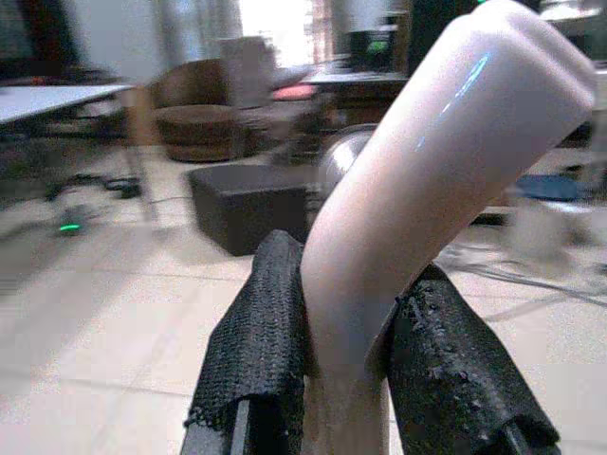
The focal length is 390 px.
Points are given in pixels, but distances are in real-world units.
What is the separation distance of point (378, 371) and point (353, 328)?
1.3cm

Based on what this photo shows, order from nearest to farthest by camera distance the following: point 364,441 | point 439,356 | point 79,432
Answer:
1. point 439,356
2. point 364,441
3. point 79,432

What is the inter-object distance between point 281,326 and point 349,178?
1.15 inches

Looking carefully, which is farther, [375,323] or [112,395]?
[112,395]

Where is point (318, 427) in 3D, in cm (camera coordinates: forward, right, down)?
(8.1, 0.3, 4.4)

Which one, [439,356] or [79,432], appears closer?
[439,356]

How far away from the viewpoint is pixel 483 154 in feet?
0.200

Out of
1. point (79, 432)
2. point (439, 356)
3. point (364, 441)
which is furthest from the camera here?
point (79, 432)

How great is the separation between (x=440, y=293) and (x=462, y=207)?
16 mm

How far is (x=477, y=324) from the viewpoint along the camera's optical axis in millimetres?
64

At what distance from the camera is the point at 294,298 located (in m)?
0.070

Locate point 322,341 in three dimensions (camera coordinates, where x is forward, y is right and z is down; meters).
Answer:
(0.073, 0.004, 0.023)

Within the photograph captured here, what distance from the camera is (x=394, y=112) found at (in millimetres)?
68

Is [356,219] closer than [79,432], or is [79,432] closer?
[356,219]

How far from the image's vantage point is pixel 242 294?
0.073 meters

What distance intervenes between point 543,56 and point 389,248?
0.040 metres

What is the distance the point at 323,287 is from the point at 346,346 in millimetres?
12

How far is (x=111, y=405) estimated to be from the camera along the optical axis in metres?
0.959

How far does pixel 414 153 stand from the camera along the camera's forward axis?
62 mm

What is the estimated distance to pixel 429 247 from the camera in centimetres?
6.6

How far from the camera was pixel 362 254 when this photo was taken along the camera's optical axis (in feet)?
0.217

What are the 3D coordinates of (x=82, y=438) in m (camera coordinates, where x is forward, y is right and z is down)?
(0.897, -0.516, 0.504)
